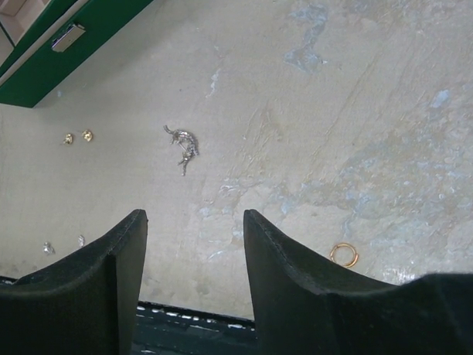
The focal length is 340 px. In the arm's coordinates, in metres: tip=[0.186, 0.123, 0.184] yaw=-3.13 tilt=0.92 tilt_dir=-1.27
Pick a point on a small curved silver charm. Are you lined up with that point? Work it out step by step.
Small curved silver charm: pixel (182, 144)
Spot straight below the gripper: (263, 192)
Gap right in the image ≈ -0.080 m
Gap up in the image ≈ 0.047 m
Image right, in the arm's axes = (cos(yaw), sin(yaw)) = (cos(-3.13), sin(-3.13)) = (-1.000, -0.012)
Image up, in the arm's axes = (-sin(yaw), cos(yaw)) = (0.012, -1.000)
Move = gap right · image right + gap up · image up = -0.080 · (-1.000, -0.012) + 0.047 · (0.012, -1.000) = (0.081, -0.046) m
New position = tip + move = (0.186, 0.123) + (0.081, -0.046) = (0.267, 0.077) m
Length of the move = √(0.081² + (-0.046)²) = 0.093 m
Lined up (within 0.02 m)? 0.093 ≥ 0.02, so no
